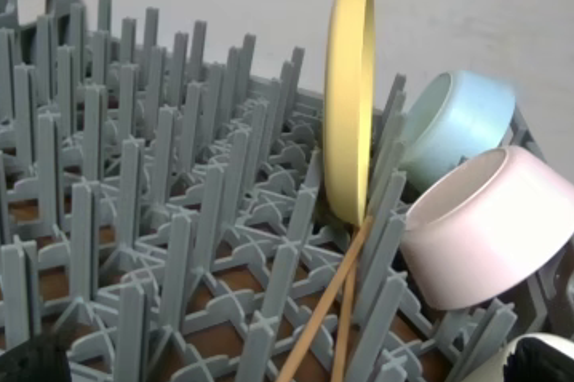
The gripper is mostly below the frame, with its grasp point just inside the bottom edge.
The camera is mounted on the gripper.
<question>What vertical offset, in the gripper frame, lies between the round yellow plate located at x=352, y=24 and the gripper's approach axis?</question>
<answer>Move 2.1 centimetres up.</answer>
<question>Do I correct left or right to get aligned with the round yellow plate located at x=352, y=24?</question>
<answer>For the round yellow plate located at x=352, y=24, it's right.</answer>
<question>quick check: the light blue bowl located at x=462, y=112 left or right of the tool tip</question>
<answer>Confirmed: right.</answer>
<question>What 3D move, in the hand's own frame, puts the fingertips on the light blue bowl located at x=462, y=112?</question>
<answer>The fingertips will meet the light blue bowl located at x=462, y=112 after a gripper-frame move of 13.1 centimetres right, 5.5 centimetres down and 30.6 centimetres forward.</answer>
